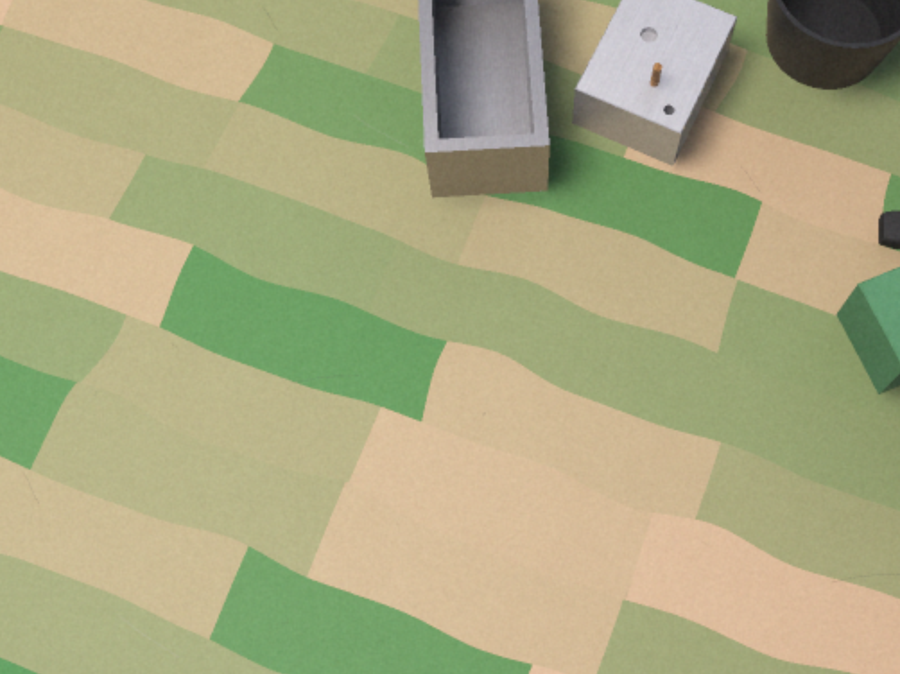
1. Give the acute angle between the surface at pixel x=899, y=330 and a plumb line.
90 deg
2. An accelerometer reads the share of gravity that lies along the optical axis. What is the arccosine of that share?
18 deg
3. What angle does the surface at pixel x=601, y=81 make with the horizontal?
0 deg
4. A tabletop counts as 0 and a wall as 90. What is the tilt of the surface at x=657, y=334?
0 deg
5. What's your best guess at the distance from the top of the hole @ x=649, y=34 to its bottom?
4mm
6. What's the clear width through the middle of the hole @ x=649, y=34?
8mm
